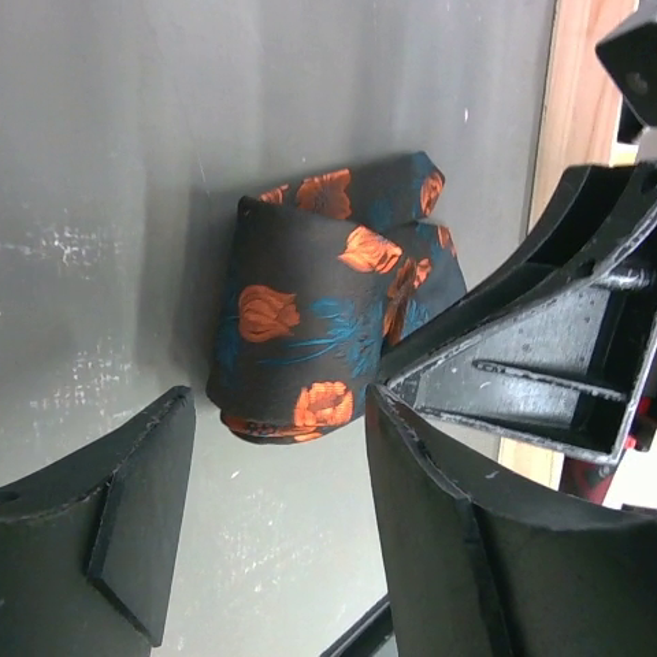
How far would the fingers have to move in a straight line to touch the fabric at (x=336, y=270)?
4.6cm.
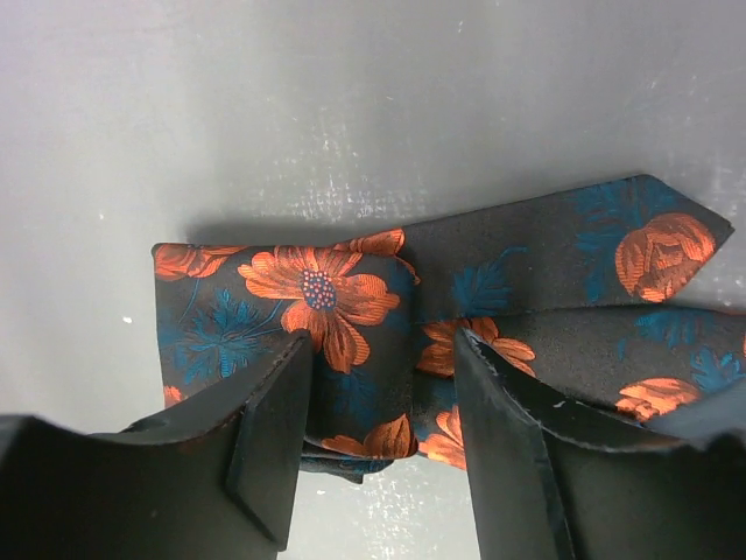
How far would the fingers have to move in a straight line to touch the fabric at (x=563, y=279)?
5.9cm.
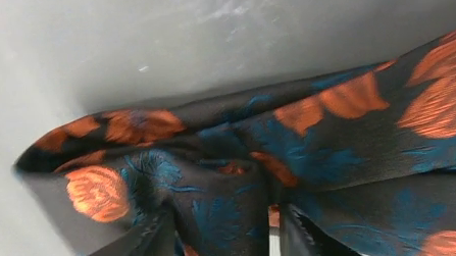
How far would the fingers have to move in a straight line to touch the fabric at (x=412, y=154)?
7.1cm.
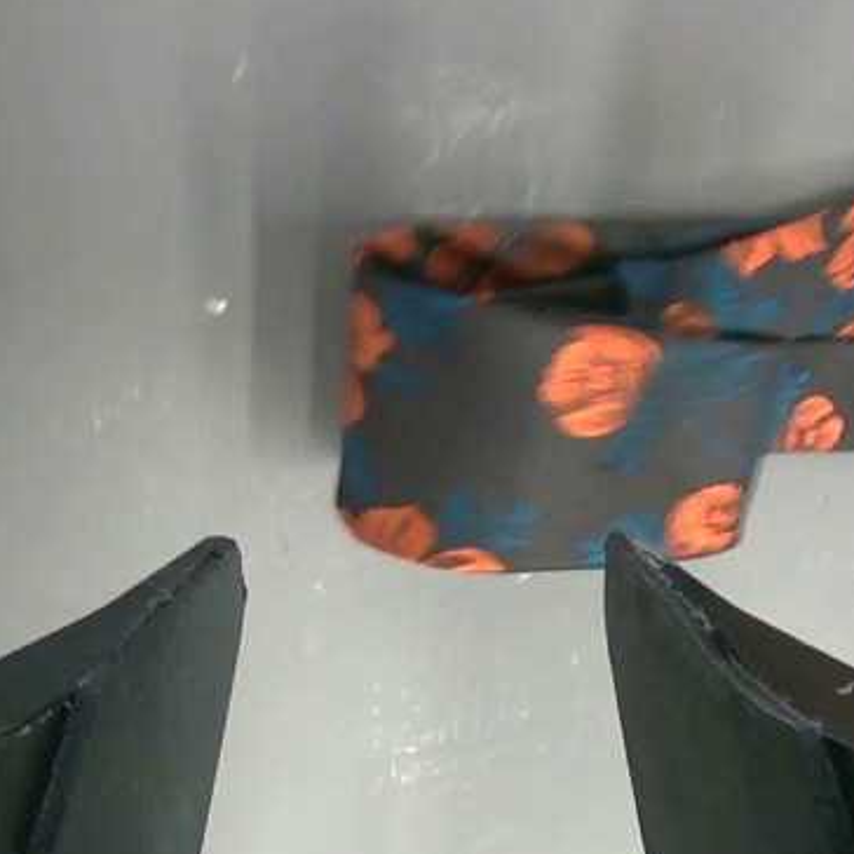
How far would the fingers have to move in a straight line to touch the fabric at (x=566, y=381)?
4.9cm.
